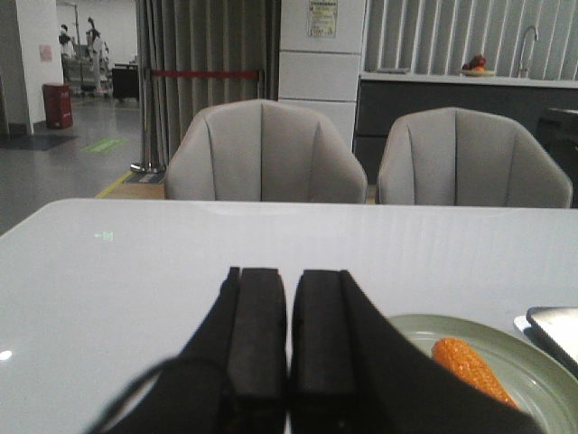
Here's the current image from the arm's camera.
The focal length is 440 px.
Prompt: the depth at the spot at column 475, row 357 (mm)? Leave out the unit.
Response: 371

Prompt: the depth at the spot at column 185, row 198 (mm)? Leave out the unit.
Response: 1057

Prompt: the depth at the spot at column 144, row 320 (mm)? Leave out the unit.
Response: 488

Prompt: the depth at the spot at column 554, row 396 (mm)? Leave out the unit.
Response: 373

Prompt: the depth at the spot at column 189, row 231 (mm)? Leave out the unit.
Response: 735

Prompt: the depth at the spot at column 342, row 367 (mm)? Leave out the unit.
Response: 81

